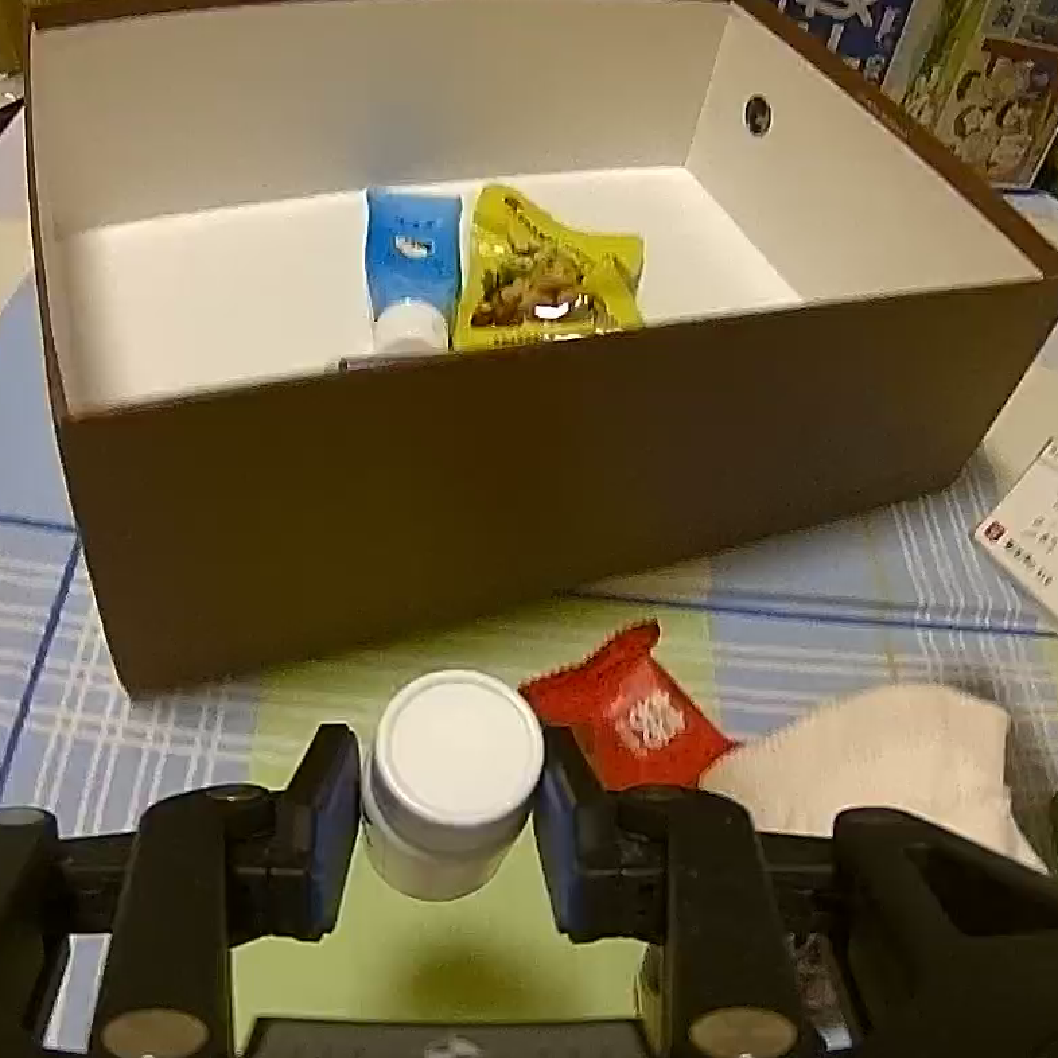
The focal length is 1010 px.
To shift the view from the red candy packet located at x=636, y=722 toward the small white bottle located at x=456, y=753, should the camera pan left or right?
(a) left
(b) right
a

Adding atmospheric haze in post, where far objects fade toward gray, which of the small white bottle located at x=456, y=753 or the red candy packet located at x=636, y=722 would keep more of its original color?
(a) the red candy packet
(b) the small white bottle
b

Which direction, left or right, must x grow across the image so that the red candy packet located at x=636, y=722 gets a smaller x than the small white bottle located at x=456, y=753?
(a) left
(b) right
a

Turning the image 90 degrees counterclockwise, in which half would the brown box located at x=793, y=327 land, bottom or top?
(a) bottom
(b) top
b

